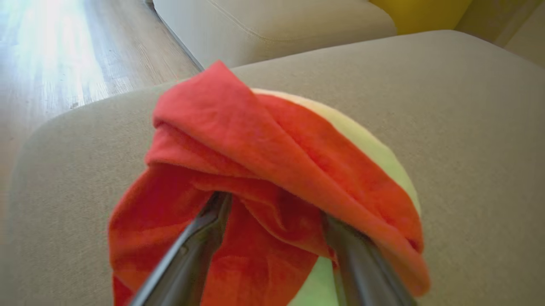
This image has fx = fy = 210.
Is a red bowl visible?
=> No
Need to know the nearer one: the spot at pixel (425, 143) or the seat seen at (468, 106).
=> The spot at pixel (425, 143)
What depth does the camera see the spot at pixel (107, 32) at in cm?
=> 113.4 cm
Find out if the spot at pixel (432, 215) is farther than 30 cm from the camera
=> No
